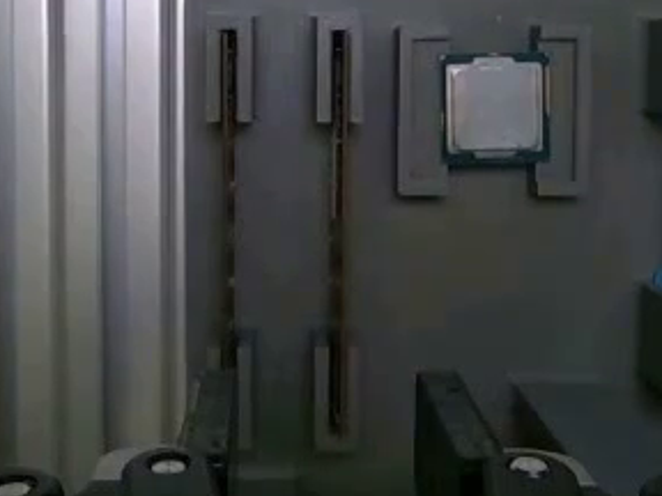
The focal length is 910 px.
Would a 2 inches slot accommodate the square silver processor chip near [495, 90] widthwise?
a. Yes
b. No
a
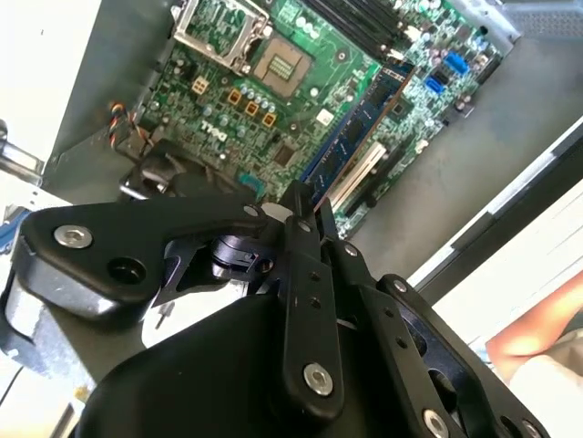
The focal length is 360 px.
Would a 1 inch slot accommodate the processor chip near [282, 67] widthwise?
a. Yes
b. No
b
